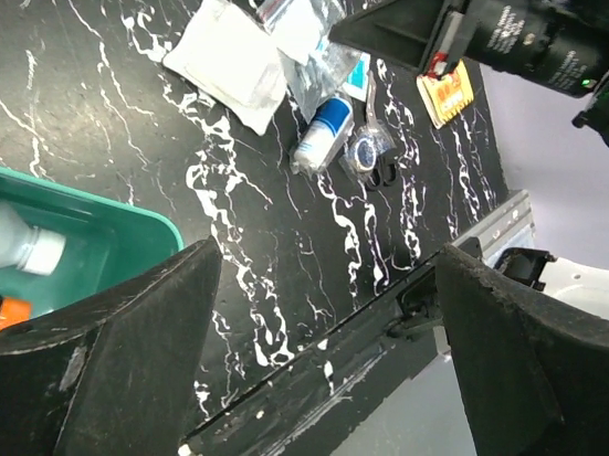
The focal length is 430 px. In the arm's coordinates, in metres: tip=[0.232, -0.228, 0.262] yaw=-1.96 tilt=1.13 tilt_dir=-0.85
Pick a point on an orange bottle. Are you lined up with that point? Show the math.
Orange bottle: pixel (4, 313)
Going straight down, the gripper lands at: (152, 238)
Offset right in the image ≈ -0.066 m
Offset up in the image ≈ -0.045 m
Image right, in the arm's axes = (cos(yaw), sin(yaw)) = (cos(-1.96), sin(-1.96)) = (-0.379, -0.925)
Image up, in the arm's axes = (-sin(yaw), cos(yaw)) = (0.925, -0.379)
Move = offset right · image right + offset up · image up = -0.066 · (-0.379, -0.925) + (-0.045) · (0.925, -0.379) = (-0.017, 0.078) m
Goal = tip + move = (0.232, -0.228) + (-0.017, 0.078) = (0.215, -0.150) m
Length of the move = √((-0.017)² + 0.078²) = 0.080 m
Lined up (within 0.02 m)? 0.080 ≥ 0.02, so no
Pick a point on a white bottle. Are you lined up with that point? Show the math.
White bottle: pixel (32, 248)
Going straight down, the gripper lands at: (152, 238)
Offset right in the image ≈ -0.054 m
Offset up in the image ≈ -0.007 m
Image right, in the arm's axes = (cos(yaw), sin(yaw)) = (cos(-1.96), sin(-1.96)) = (-0.379, -0.925)
Image up, in the arm's axes = (-sin(yaw), cos(yaw)) = (0.925, -0.379)
Move = offset right · image right + offset up · image up = -0.054 · (-0.379, -0.925) + (-0.007) · (0.925, -0.379) = (0.014, 0.053) m
Goal = tip + move = (0.232, -0.228) + (0.014, 0.053) = (0.246, -0.175) m
Length of the move = √(0.014² + 0.053²) = 0.055 m
Lined up (within 0.02 m)? 0.055 ≥ 0.02, so no
